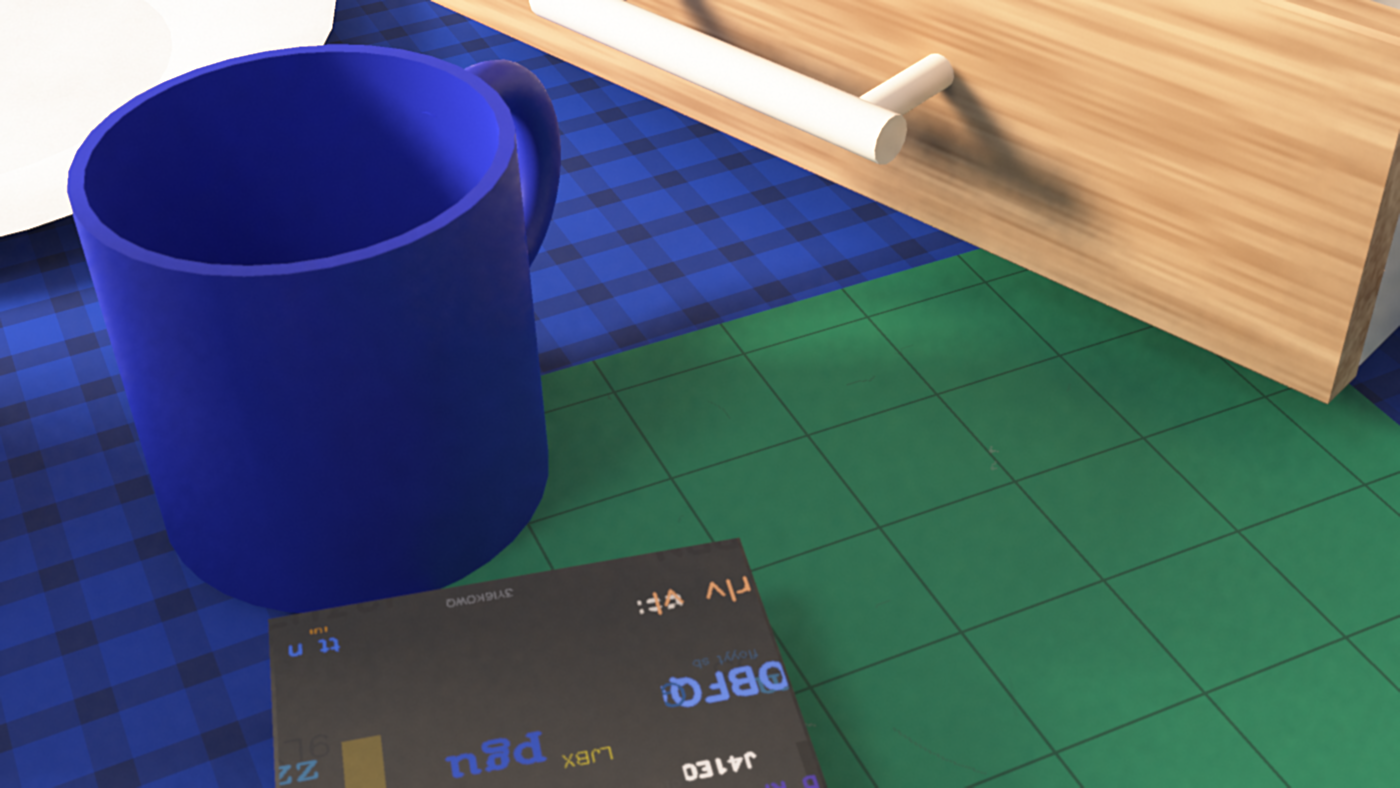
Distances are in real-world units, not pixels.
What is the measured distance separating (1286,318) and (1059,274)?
5.4 centimetres

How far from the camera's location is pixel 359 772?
28.0 centimetres

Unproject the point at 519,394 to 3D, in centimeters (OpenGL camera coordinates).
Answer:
(-3.5, 0.0, -34.3)

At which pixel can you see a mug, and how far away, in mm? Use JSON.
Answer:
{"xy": [339, 361], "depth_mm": 305}

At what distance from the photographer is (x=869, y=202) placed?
1.489 ft

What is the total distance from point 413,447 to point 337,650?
42 mm

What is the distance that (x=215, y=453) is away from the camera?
1.049 feet

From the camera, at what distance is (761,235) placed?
0.443 metres

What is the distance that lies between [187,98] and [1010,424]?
18.5 cm

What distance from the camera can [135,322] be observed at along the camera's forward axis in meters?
0.308

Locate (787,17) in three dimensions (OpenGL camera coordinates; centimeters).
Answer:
(2.0, 8.8, -40.8)

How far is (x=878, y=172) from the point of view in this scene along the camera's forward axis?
0.412m

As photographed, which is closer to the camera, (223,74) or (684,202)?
(223,74)

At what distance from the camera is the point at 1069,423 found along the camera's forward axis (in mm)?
382

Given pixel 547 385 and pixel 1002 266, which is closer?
pixel 547 385

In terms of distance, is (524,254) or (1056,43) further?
(1056,43)

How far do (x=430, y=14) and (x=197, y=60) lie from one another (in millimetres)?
75

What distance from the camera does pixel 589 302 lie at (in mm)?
422
